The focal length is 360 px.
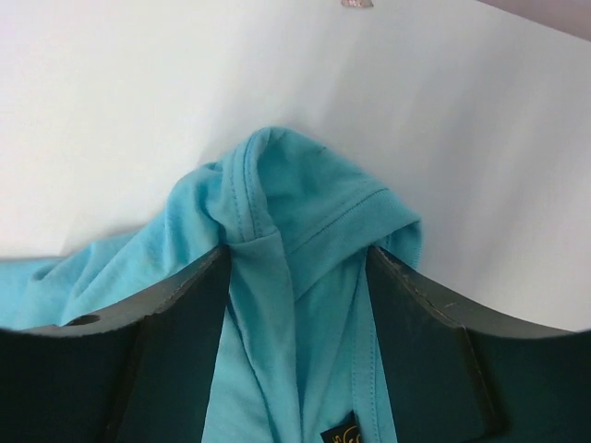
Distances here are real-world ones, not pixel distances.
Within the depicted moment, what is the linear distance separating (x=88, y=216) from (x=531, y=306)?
0.258 m

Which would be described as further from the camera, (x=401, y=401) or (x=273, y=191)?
(x=273, y=191)

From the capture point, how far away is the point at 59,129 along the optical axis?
0.721ft

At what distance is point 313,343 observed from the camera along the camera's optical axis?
16.4cm

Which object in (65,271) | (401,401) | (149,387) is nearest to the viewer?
(149,387)

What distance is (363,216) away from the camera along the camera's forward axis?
156mm

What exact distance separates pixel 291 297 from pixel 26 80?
0.228 meters

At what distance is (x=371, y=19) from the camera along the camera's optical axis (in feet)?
0.599

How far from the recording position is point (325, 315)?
16.4 centimetres

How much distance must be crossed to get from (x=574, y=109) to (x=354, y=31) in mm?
119

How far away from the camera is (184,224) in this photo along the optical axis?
6.30 inches

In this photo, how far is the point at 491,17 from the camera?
0.172m

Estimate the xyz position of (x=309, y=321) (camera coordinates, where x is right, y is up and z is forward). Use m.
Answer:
(0.006, -0.052, 0.163)

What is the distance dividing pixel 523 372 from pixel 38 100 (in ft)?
0.936

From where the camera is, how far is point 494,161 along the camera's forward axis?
17.5 cm

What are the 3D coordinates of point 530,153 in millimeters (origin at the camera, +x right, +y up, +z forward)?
(118, 29, 171)

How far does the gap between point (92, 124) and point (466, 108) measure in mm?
221

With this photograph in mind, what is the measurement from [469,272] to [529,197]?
0.049 metres

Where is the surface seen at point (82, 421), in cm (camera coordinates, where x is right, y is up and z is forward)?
(-3.5, -3.4, 5.4)

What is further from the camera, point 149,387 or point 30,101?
point 30,101

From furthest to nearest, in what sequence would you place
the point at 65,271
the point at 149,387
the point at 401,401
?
the point at 65,271 → the point at 401,401 → the point at 149,387

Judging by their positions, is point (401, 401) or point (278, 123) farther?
point (278, 123)

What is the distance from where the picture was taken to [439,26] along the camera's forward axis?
0.575 ft
